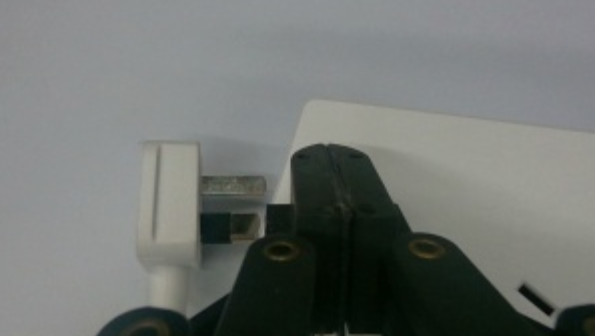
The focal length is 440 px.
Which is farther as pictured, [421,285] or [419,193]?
[419,193]

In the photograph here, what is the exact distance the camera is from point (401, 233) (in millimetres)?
77

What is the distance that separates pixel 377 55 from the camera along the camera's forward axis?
0.504 feet

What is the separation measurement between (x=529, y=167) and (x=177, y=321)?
0.085 m

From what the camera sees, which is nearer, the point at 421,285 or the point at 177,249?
the point at 421,285

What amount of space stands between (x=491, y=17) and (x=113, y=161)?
0.487ft

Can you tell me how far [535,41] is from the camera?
0.455 ft

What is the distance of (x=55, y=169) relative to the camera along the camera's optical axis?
17.7 centimetres

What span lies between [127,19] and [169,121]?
2.56 inches

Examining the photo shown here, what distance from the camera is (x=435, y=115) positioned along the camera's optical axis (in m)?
0.114

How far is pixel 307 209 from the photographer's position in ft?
0.257

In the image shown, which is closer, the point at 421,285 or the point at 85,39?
the point at 421,285

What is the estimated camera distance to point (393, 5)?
0.159 meters

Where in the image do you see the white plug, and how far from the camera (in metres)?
(171,205), 0.117 metres

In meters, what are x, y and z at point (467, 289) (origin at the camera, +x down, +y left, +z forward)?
(0.017, -0.024, 0.063)

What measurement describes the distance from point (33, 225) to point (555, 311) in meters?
0.176

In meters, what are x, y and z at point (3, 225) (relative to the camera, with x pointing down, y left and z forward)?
(0.023, 0.120, 0.174)

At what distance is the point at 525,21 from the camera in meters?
0.142
